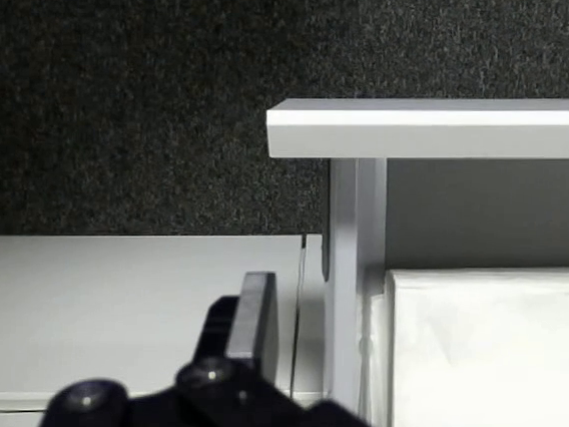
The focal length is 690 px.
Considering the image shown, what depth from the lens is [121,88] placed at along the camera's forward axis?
1.11 metres

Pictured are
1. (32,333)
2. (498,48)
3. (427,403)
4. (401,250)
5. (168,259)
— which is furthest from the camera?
(498,48)

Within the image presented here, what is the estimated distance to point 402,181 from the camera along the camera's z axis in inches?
15.41

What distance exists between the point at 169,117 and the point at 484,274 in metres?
0.81

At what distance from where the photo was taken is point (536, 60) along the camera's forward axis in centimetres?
106.6

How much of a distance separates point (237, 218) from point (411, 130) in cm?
88.5

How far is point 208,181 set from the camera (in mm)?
1132

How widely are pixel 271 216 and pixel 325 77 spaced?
24.1cm

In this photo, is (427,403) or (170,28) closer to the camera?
(427,403)

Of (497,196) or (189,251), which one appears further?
(189,251)

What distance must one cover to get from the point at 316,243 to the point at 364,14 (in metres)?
0.38

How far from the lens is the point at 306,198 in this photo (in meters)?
1.13

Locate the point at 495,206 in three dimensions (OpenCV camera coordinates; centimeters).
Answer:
(12.5, -0.4, 39.7)

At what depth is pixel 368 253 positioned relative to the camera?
39.1 centimetres

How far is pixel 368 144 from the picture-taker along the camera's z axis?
26.9 centimetres

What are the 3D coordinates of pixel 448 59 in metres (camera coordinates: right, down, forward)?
(0.261, -0.244, 1.074)

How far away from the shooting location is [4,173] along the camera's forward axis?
3.768 ft
